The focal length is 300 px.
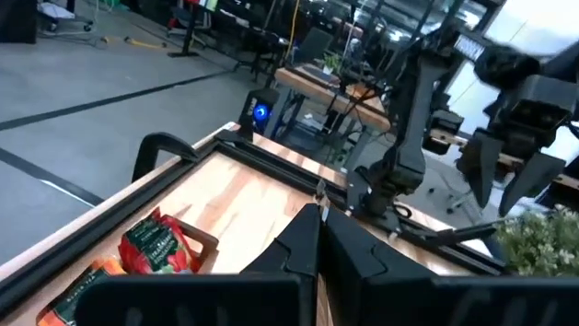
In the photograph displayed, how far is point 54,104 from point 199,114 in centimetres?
111.6

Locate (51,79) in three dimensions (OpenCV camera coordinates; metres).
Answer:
(-1.872, -0.654, 2.343)

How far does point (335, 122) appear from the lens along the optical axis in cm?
321.5

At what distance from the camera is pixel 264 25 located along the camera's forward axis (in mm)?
4039

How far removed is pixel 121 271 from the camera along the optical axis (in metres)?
0.253

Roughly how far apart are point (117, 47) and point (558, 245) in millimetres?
4297

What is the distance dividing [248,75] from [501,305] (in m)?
5.085

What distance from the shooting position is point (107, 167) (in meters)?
1.736

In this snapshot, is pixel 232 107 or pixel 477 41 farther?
pixel 232 107

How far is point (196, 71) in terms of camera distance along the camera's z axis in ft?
13.183

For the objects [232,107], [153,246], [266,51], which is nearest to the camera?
[153,246]

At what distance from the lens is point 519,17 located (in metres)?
3.752

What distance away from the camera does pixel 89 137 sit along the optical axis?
190.5 centimetres

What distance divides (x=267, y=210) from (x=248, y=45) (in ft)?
15.102

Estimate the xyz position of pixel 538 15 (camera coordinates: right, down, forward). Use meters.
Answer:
(3.116, -1.846, 3.676)

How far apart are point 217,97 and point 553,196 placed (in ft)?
11.393

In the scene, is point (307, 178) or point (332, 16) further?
point (332, 16)

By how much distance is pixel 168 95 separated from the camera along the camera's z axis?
2.989m

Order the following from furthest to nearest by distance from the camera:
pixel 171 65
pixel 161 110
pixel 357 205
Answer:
pixel 171 65
pixel 161 110
pixel 357 205

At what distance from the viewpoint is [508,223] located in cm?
55.2

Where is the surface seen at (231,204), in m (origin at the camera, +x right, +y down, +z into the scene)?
(-0.098, 0.071, 0.504)

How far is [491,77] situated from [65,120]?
7.730 feet
